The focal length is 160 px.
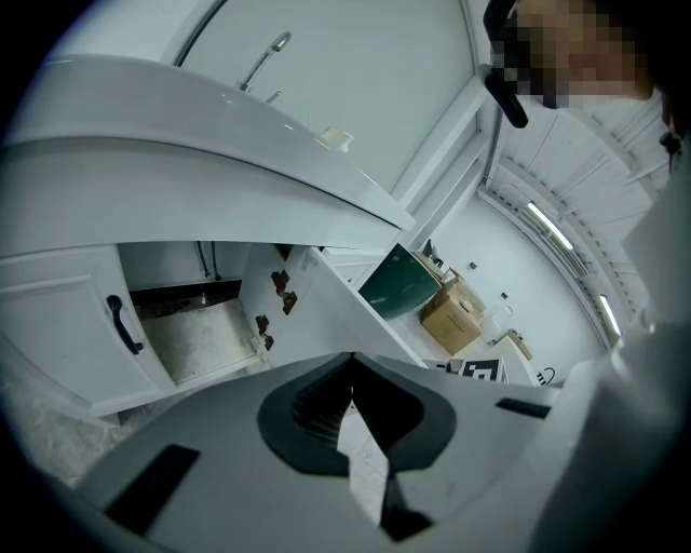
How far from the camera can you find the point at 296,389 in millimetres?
62

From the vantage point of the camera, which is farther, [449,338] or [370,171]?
[449,338]

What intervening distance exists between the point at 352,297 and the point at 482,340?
14.373 feet

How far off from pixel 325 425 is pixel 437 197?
263.9 centimetres

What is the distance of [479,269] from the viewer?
366.8 centimetres

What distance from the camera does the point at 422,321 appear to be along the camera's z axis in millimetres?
1842

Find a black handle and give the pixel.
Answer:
(120, 325)

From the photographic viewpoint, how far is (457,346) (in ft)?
5.349

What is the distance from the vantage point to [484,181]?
9.635 feet

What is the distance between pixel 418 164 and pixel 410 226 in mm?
1127

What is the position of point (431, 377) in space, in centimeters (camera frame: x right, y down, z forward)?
(4.1, 5.1, 6.9)

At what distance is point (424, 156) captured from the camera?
1.176 m

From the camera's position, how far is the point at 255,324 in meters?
0.483

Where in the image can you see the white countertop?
(224, 124)

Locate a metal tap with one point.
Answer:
(265, 61)

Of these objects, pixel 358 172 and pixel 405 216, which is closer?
pixel 358 172

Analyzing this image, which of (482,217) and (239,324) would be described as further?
(482,217)

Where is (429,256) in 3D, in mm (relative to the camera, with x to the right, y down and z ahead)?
(1377, -322, 2653)

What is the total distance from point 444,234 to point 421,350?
357.5 cm

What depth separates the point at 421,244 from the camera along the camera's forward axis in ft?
10.004
